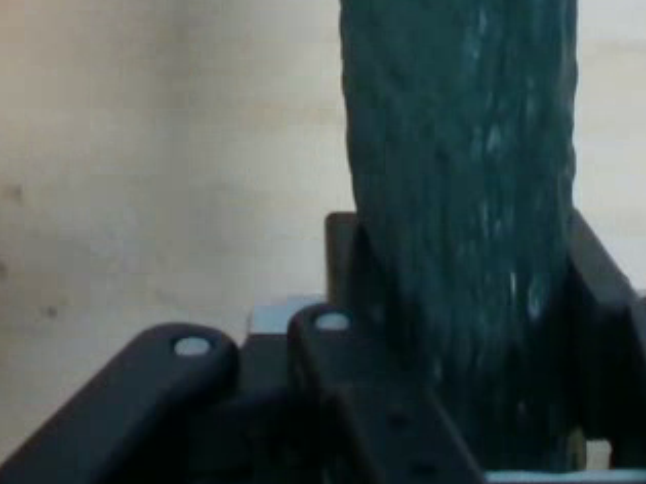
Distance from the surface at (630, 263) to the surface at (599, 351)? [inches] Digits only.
6.3

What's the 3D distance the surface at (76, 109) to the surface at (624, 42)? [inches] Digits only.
5.5

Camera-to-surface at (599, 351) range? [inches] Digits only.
6.2

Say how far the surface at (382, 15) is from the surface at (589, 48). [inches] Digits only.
6.7

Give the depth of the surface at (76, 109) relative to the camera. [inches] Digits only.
12.0

